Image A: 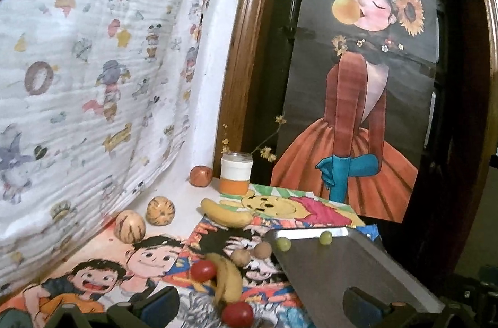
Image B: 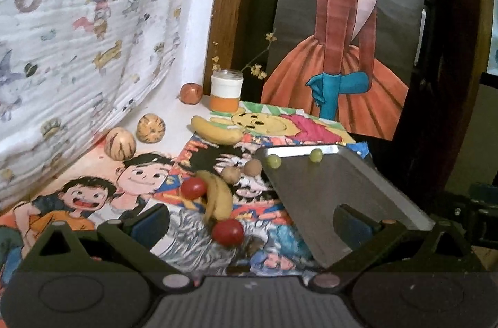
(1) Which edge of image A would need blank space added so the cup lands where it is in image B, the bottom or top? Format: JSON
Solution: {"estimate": "bottom"}
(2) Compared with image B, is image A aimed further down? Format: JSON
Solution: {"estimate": "no"}
